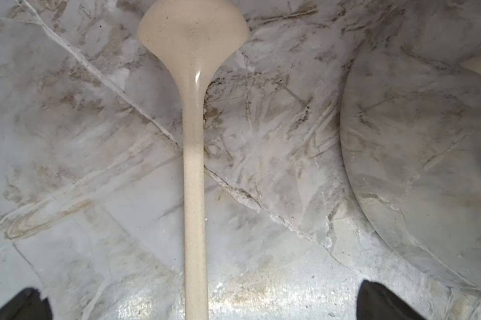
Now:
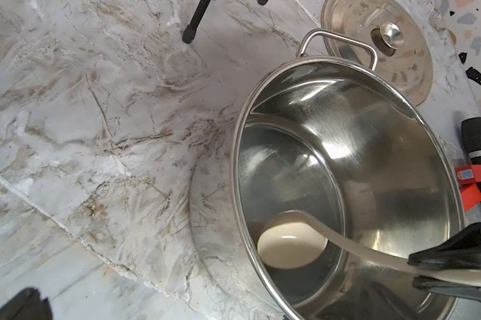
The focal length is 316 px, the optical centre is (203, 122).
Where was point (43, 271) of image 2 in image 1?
[145, 186]
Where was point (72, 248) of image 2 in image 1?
[178, 161]
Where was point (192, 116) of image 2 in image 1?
out of view
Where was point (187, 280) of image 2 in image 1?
[330, 220]
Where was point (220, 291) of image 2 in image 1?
[377, 241]
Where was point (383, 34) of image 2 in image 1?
out of view
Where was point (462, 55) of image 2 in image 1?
out of view
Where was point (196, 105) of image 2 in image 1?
out of view
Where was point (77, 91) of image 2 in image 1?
out of view
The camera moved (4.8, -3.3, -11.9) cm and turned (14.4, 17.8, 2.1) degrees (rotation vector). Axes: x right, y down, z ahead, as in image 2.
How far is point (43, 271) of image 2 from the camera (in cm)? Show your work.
Match in image 1: (145, 186)
Lens distortion: small, but non-square pixels can throw off triangulation
Depth by eye: about 34.0 cm
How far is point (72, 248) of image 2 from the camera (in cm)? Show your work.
Match in image 1: (178, 161)
Lens distortion: small, but non-square pixels can throw off triangulation
Depth by eye: about 35.6 cm
